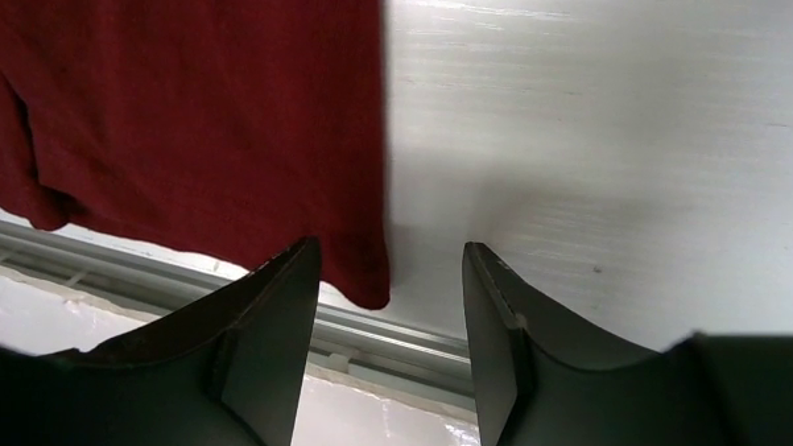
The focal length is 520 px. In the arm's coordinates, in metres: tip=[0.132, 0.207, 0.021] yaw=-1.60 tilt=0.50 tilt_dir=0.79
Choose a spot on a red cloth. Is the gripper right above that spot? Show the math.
Red cloth: pixel (188, 65)
Spot straight below the gripper: (406, 232)
Offset right in the image ≈ -0.068 m
Offset up in the image ≈ 0.046 m
Image right, in the arm's axes = (cos(yaw), sin(yaw)) = (cos(-1.60), sin(-1.60)) = (-0.029, -1.000)
Image up, in the arm's axes = (-sin(yaw), cos(yaw)) = (1.000, -0.029)
Move = offset right × image right + offset up × image up = -0.068 × (-0.029, -1.000) + 0.046 × (1.000, -0.029) = (0.048, 0.067) m
Goal = tip + move = (0.132, 0.207) + (0.048, 0.067) = (0.180, 0.274) m
Length of the move = √(0.048² + 0.067²) = 0.082 m
Lined up (within 0.02 m)? 0.082 ≥ 0.02, so no
